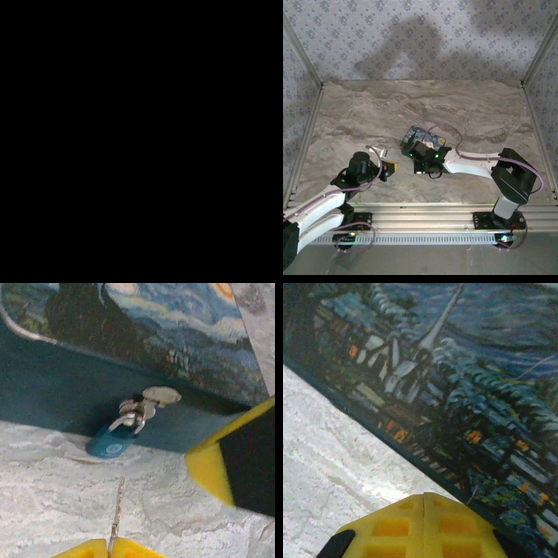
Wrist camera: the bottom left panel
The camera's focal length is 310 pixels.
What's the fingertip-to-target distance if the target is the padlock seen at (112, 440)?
9.5 cm.

